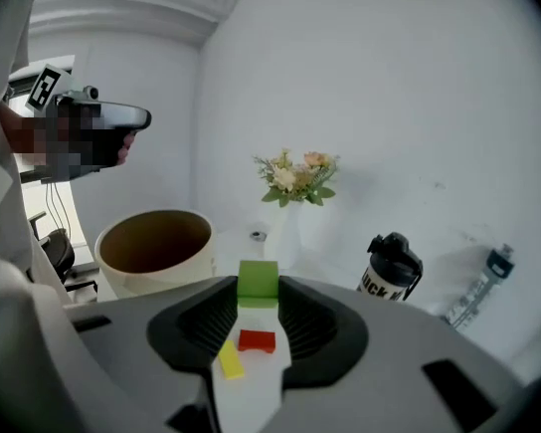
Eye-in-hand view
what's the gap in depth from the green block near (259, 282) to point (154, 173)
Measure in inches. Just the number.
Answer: 35.9
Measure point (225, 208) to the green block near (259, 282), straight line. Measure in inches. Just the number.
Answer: 31.5
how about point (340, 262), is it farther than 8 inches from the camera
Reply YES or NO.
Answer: YES
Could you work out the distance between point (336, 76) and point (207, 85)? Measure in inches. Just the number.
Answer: 37.1
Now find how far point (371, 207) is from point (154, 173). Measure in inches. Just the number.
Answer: 57.0
